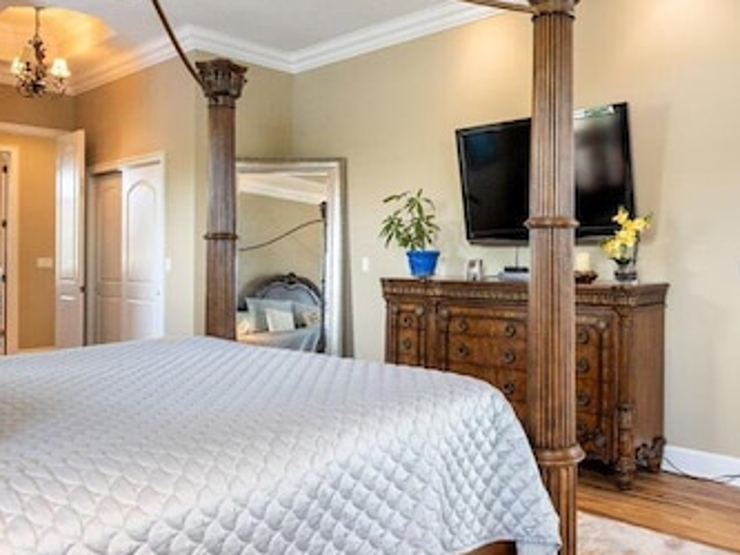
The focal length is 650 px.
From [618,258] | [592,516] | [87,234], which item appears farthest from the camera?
[87,234]

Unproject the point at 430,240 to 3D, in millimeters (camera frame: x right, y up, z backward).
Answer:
(441, 261, -4543)

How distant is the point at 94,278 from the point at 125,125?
1.47 metres

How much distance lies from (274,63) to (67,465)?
4.86 meters

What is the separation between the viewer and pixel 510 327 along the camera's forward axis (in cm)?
349

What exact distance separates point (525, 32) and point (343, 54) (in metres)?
1.79

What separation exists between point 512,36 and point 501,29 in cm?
11

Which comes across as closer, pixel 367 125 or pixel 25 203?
pixel 367 125

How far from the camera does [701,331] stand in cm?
316

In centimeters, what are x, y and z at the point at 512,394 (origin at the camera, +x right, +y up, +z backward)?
(79, -64, -351)

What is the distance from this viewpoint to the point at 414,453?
1.59 meters

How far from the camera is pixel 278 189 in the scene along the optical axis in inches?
210

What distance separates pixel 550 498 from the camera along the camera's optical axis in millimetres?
1837

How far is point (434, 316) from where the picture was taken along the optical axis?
12.8ft

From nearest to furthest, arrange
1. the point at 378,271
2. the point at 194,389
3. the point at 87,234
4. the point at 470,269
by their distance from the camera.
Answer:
the point at 194,389, the point at 470,269, the point at 378,271, the point at 87,234

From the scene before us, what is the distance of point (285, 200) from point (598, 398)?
309 centimetres

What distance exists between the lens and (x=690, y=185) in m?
3.17

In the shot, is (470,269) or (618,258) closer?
(618,258)

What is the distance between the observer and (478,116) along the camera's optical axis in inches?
166

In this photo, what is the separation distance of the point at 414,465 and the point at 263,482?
40 centimetres

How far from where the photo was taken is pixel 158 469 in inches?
50.8

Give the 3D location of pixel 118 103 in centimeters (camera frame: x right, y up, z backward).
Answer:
(-220, 159, -628)

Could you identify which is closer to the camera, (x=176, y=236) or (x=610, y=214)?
(x=610, y=214)
